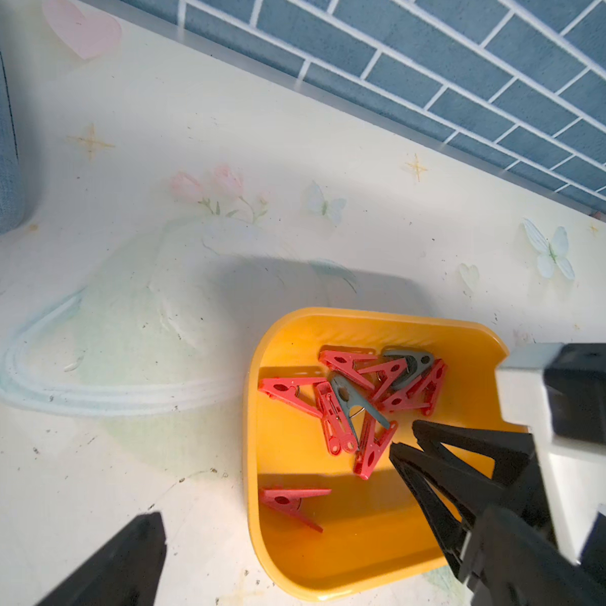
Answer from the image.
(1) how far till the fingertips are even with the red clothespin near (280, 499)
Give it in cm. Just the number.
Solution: 10.8
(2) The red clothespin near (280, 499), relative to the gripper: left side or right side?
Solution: left
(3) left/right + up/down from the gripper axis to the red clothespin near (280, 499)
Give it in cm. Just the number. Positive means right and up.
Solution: -3.1, -13.7
